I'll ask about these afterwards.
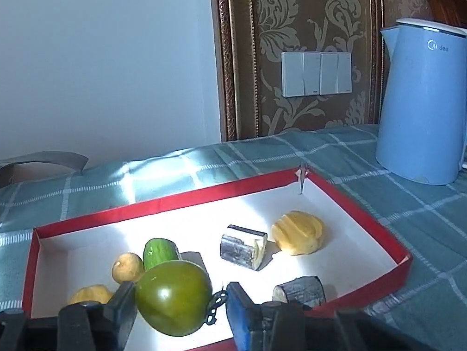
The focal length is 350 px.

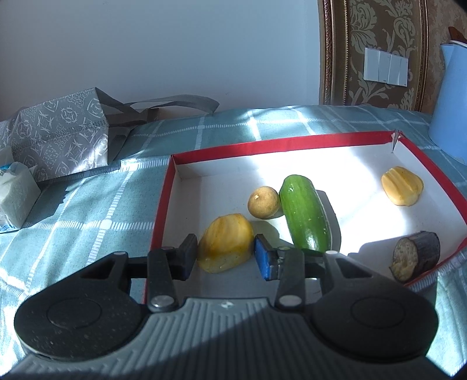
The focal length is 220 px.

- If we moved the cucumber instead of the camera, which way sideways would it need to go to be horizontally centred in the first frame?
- right
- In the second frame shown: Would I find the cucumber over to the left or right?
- right
